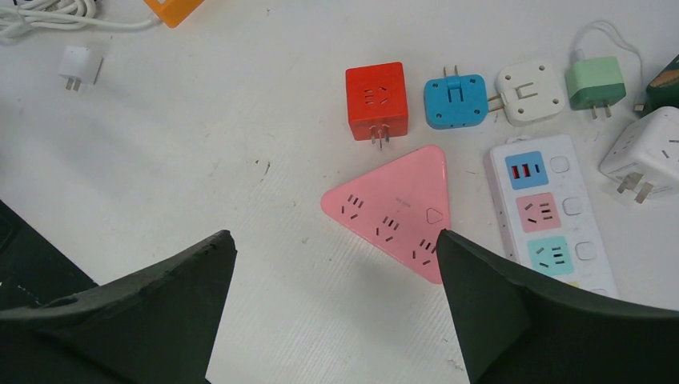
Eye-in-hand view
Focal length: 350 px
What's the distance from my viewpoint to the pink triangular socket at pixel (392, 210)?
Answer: Its depth is about 34.2 centimetres.
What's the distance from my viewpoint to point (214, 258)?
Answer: Its depth is about 12.4 centimetres.
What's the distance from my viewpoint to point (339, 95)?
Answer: Its depth is about 41.3 centimetres.
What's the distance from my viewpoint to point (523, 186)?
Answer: Its depth is about 33.1 centimetres.
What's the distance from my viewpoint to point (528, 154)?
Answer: Its depth is about 33.5 centimetres.
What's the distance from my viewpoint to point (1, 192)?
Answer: Its depth is about 47.6 centimetres.
